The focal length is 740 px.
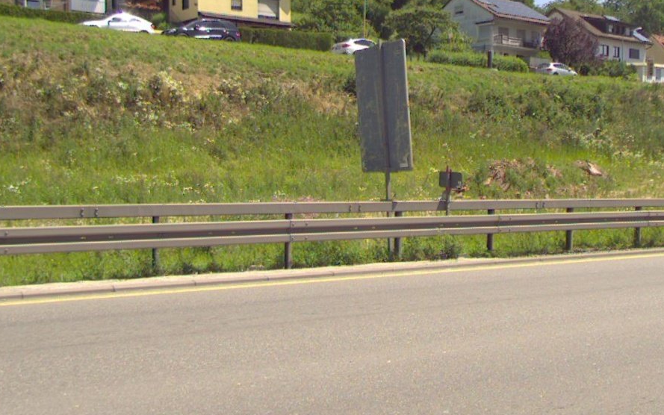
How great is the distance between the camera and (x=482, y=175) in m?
25.2

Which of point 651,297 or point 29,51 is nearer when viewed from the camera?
point 651,297

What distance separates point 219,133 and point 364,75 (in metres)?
15.3

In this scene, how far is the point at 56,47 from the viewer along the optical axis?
94.1 ft

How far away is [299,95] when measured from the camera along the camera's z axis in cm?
3281

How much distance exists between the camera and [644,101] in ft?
156

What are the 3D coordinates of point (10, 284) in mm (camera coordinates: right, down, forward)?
(-3664, 831, 8361)

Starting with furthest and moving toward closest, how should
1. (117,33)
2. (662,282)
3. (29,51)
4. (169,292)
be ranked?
(117,33)
(29,51)
(662,282)
(169,292)

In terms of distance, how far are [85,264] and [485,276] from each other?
17.4 ft

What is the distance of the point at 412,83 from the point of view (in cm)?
3887

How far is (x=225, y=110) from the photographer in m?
30.0

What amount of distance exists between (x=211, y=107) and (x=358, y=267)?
20.3 meters

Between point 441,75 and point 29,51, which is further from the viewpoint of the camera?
point 441,75

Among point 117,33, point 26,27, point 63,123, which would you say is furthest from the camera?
point 117,33

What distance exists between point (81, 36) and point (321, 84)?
36.4 feet

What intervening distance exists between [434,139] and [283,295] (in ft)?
86.5

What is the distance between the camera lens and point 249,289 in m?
8.65

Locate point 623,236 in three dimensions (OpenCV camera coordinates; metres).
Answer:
(5.81, 0.55, 14.86)

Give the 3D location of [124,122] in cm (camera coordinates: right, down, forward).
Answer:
(-728, -289, 2551)

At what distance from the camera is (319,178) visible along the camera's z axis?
24.0 metres

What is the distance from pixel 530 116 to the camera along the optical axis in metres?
39.7

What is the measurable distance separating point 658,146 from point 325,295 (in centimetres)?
3942

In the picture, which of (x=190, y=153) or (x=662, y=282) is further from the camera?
(x=190, y=153)
